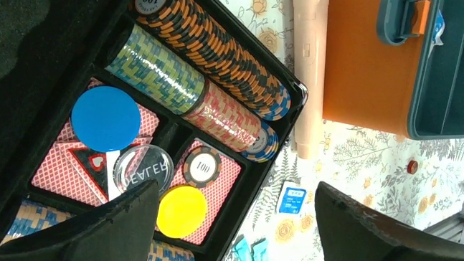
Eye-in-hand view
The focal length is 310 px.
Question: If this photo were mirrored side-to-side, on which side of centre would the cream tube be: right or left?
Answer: left

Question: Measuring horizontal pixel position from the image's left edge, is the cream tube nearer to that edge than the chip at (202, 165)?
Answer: no

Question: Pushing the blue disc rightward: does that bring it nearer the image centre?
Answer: yes

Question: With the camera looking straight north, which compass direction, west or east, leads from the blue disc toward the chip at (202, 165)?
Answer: east

